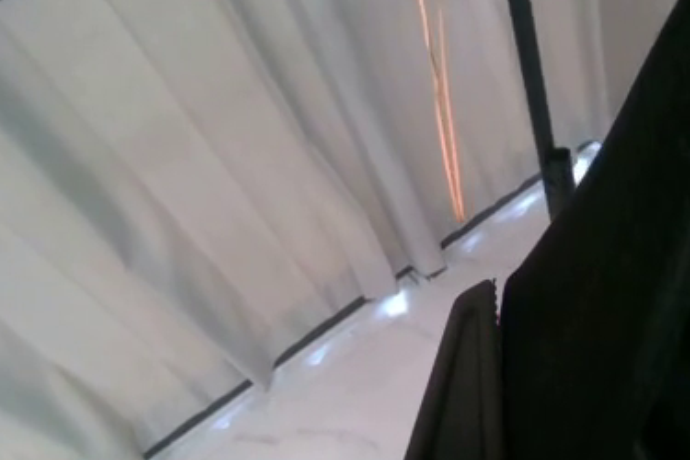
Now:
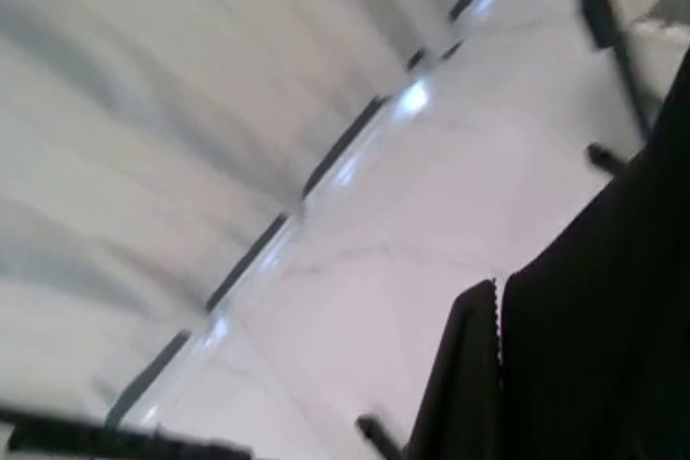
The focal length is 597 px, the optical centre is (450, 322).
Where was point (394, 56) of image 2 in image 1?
[386, 265]
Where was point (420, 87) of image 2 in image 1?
[403, 296]
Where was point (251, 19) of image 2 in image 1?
[273, 211]
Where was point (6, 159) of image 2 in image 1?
[9, 282]
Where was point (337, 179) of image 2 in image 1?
[309, 359]
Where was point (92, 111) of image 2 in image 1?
[107, 257]
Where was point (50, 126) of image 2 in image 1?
[63, 262]
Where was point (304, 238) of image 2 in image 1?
[263, 407]
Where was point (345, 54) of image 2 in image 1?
[345, 254]
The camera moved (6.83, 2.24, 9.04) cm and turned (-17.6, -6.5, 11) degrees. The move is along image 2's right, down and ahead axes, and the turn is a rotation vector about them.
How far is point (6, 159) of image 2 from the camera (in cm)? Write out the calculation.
In image 1: (9, 282)
Lens distortion: too large to triangulate
Depth: about 111.0 cm
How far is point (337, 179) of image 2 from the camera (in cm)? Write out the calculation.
In image 1: (309, 359)
Lens distortion: small
With the camera's turn undone = (309, 359) rotated by (17.6, 6.5, -11) degrees = (369, 195)
Disparity in x = 369 - 337 = 32 px
Pixels from centre = 369 - 450 = -81 px
Depth = (focal length * move right - pixels from centre * move ahead) / disparity = (597 * 6.83 - (-81) * 9.04) / 32 = (4077.51 - (-732.24)) / 32 = 4809.75 / 32 = 150.3 cm
